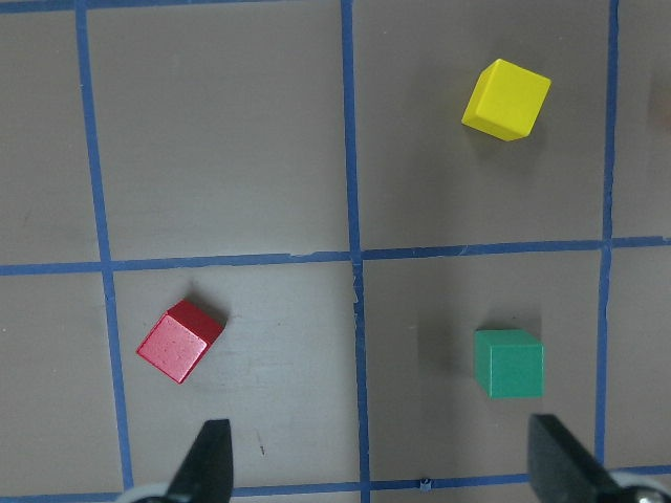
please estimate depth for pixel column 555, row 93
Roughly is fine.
Around 18 in.
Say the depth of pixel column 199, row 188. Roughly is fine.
Around 18 in.
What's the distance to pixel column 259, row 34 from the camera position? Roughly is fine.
Around 17 in.
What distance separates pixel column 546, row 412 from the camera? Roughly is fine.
Around 19 in.
